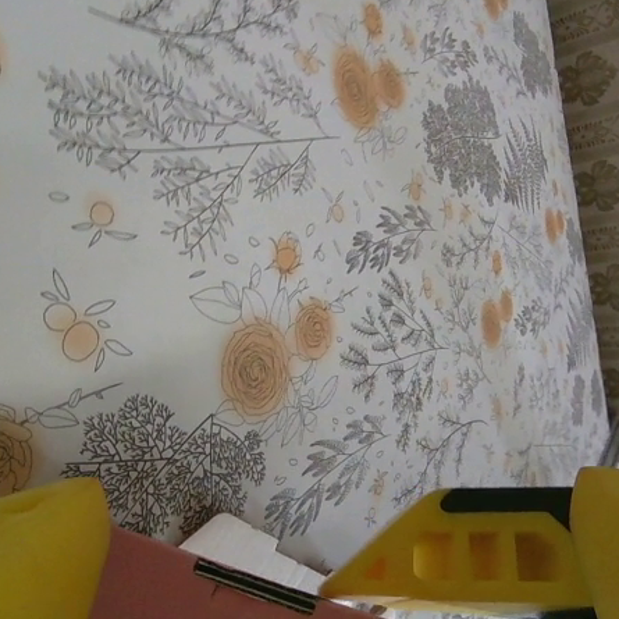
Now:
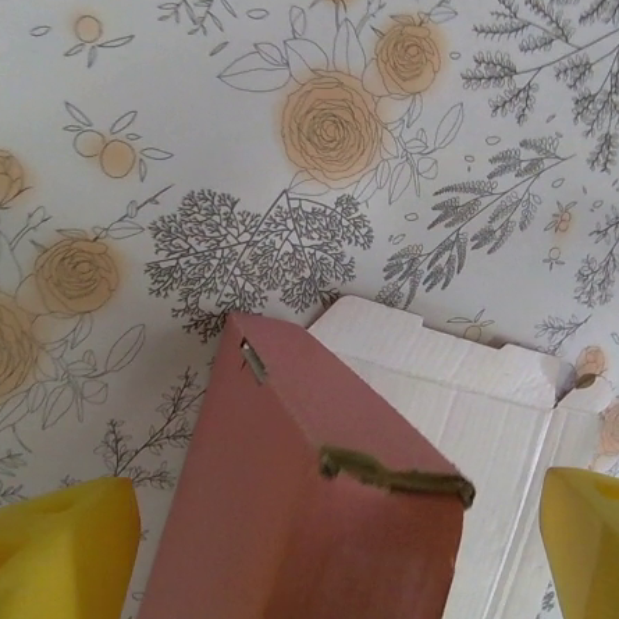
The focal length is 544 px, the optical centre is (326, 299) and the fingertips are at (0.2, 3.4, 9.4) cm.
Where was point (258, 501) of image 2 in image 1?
out of view
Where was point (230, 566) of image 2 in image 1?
out of view
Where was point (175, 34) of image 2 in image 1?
[169, 249]
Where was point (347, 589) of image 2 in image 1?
out of view
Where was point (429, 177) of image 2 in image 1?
[309, 430]
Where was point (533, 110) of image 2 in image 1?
[373, 394]
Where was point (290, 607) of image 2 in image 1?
out of view
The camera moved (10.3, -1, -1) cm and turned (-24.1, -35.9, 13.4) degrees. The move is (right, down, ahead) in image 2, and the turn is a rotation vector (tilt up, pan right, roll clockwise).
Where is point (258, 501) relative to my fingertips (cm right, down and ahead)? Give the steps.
Same point in image 1: out of view, so can't triangulate
Estimated depth ≈ 9.9 cm
Right of the camera = (x - centre x) × depth / focal length = (258 - 326) × 9.9 / 544 = -1.2 cm
Down from the camera = (y - centre y) × depth / focal length = (501 - 299) × 9.9 / 544 = 3.7 cm
Offset = (right, down, depth) - fingertips = (-1.2, 3.7, 9.9) - (0.2, 3.4, 9.4) = (-1.4, 0.3, 0.5) cm
Would closing now pinch that exact spot? yes
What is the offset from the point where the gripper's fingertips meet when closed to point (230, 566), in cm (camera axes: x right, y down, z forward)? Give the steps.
Same point in image 1: out of view, so can't triangulate
Estimated depth ≈ 10.5 cm
Right of the camera = (x - centre x) × depth / focal length = (230 - 326) × 10.5 / 544 = -1.9 cm
Down from the camera = (y - centre y) × depth / focal length = (566 - 299) × 10.5 / 544 = 5.2 cm
Offset = (right, down, depth) - fingertips = (-1.9, 5.2, 10.5) - (0.2, 3.4, 9.4) = (-2.1, 1.8, 1.1) cm
Would closing now pinch that exact spot? no
